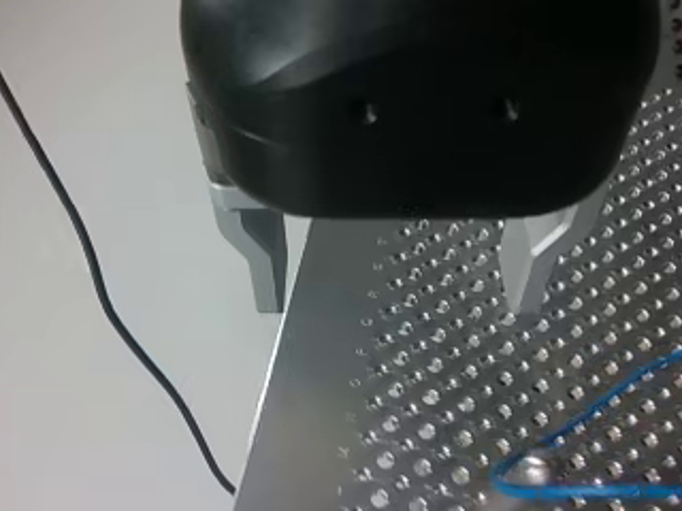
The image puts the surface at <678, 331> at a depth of 39.1 cm.
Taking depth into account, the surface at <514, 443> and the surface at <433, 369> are 6.0 cm apart.
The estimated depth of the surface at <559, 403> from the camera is 36.4 cm.
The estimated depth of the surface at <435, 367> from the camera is 37.7 cm.
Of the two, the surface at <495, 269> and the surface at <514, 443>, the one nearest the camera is the surface at <514, 443>.
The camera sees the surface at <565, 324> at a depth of 39.0 cm.
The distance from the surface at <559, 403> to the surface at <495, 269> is 9.2 cm.
